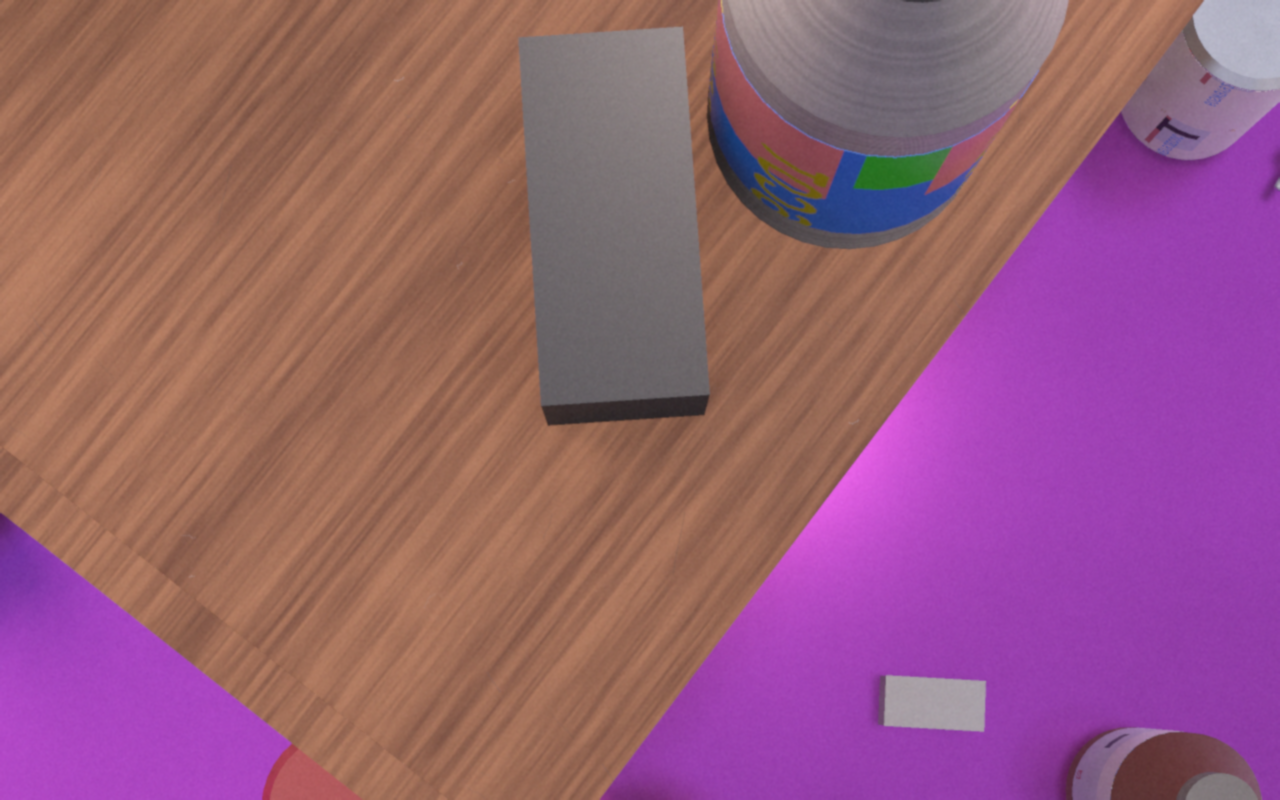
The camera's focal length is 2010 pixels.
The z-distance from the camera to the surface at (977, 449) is 94.9 centimetres.
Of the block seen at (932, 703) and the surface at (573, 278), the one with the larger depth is the block seen at (932, 703).
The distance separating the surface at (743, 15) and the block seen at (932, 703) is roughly 61.7 centimetres.
